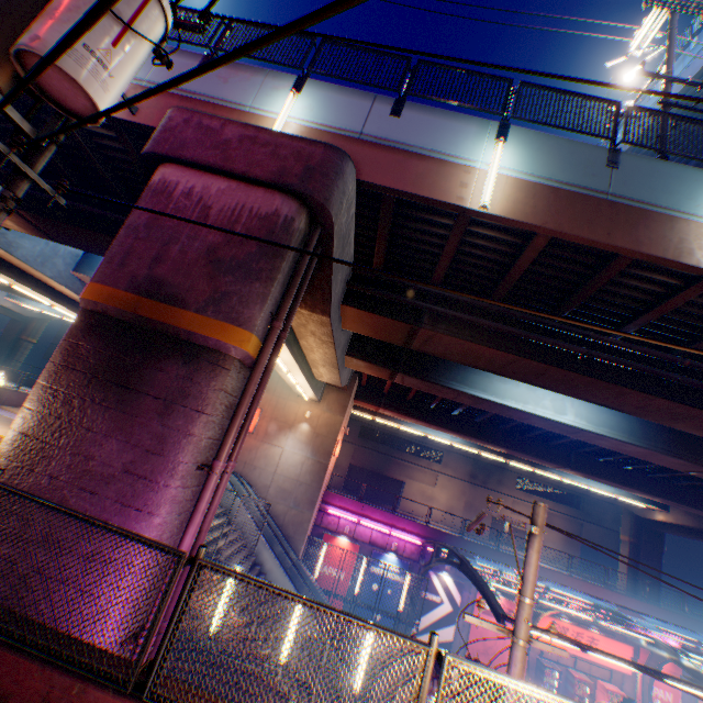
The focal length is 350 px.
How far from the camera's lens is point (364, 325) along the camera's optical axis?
1174 centimetres

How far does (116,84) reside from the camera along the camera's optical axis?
12.3 ft

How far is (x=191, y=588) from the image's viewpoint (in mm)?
3445

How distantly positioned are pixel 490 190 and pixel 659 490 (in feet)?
92.7

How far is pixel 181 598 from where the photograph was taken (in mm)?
3541

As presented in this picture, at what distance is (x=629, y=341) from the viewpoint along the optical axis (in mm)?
10281

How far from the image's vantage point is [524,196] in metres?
7.66

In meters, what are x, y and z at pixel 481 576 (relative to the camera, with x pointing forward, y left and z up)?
(14.12, -5.23, -9.03)

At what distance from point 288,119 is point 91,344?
21.5 ft

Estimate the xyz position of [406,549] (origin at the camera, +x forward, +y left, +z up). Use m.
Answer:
(24.09, -3.80, -13.59)

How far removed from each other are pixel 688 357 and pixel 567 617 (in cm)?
2174

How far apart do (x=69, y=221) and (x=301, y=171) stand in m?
9.66

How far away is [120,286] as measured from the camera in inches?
245

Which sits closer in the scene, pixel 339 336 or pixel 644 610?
pixel 339 336

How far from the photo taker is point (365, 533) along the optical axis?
24.4m

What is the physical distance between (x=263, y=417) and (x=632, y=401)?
18.8m

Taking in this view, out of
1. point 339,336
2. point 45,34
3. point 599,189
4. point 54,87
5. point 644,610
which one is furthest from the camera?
point 644,610

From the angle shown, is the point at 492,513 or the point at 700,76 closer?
the point at 492,513

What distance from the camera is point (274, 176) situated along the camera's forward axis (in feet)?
22.4

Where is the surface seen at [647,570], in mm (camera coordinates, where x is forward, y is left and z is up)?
(31609, -26621, -19706)

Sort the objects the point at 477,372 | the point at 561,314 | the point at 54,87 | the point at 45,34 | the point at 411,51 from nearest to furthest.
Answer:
the point at 45,34, the point at 54,87, the point at 411,51, the point at 561,314, the point at 477,372

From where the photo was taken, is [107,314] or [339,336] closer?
[107,314]

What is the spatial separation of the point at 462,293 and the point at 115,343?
5730 millimetres
